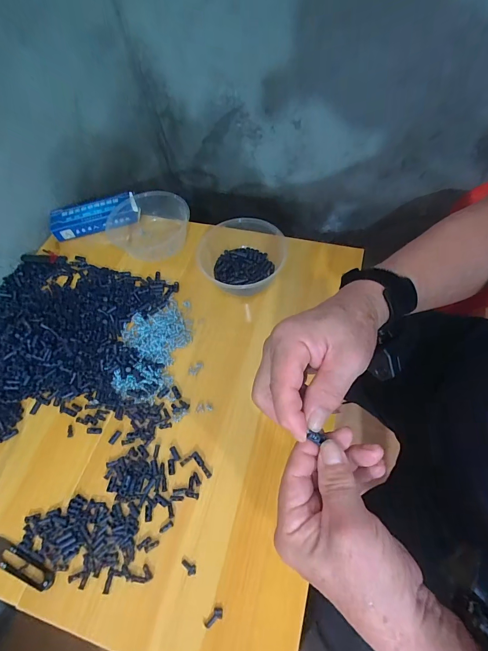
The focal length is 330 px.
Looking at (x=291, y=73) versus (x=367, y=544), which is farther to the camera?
(x=291, y=73)

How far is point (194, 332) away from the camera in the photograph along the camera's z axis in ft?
1.685

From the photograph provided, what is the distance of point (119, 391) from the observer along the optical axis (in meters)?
0.467

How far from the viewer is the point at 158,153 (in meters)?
0.859

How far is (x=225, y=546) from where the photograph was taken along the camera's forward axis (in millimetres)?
370

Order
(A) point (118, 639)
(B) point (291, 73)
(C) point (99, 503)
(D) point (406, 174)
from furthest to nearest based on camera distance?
(D) point (406, 174)
(B) point (291, 73)
(C) point (99, 503)
(A) point (118, 639)

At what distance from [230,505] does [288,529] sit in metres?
0.197

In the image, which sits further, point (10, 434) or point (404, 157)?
point (404, 157)

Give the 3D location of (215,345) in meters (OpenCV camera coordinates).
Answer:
(-0.044, 0.031, 0.506)

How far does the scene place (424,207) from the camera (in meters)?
0.873

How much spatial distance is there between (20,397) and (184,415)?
24.0 centimetres

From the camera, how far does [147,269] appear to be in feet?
1.900

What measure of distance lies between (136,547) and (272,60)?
2.822 ft

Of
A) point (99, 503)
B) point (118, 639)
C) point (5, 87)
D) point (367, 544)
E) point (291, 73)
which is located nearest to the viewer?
point (367, 544)

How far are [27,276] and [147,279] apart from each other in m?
0.208

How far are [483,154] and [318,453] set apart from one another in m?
0.877

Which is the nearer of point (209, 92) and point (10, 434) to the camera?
point (10, 434)

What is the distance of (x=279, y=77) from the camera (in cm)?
73.5

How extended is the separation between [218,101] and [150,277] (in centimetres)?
46.9

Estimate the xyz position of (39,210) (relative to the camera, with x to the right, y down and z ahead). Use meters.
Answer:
(-0.405, -0.228, 0.667)

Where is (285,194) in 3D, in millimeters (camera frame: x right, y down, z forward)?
(121, -374, 937)

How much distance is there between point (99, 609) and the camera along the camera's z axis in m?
0.350

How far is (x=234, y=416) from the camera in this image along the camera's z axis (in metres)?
0.441
